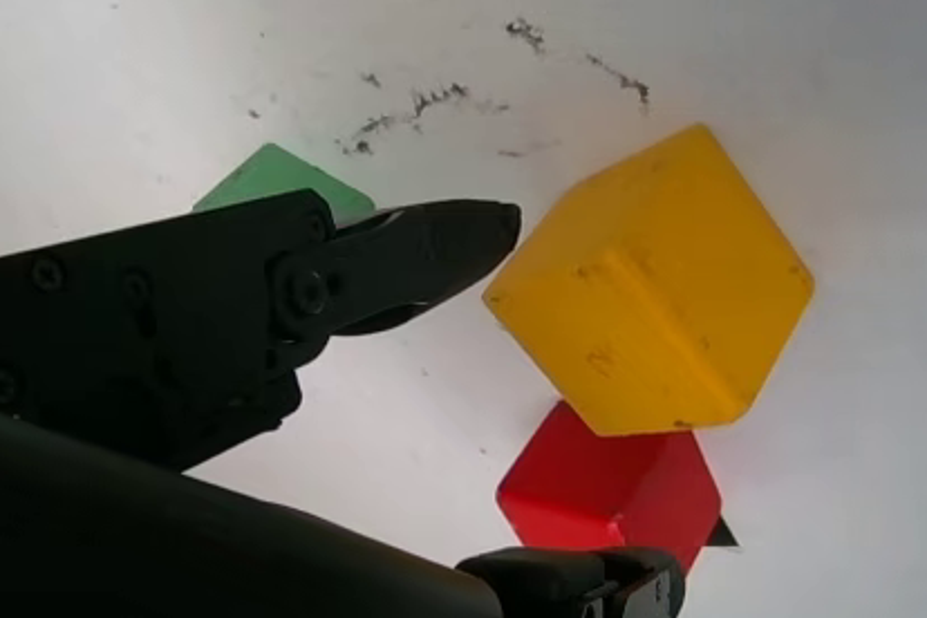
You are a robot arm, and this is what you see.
Look at the yellow block at pixel (659, 289). Is the green block at pixel (285, 166) closer to the camera than that, or farther?
farther
Relative to the yellow block at pixel (659, 289), which way is the green block at pixel (285, 166) in the photo: right or left?
left
in the photo, does the green block at pixel (285, 166) have to go down or up to get to the red block at pixel (578, 491)?
down
Determine if the red block at pixel (578, 491) sits right or left of the green block at pixel (285, 166) in the picture.
right
Considering only the vertical axis of the image, is the yellow block at pixel (659, 289) down or up from the red block at pixel (578, 491)?
up
Is a finger opening of 29 mm too small for the yellow block at pixel (659, 289)?
yes
i need to know: does the yellow block at pixel (659, 289) go farther from the camera or closer to the camera when it's moved to the red block at pixel (578, 491)?
farther
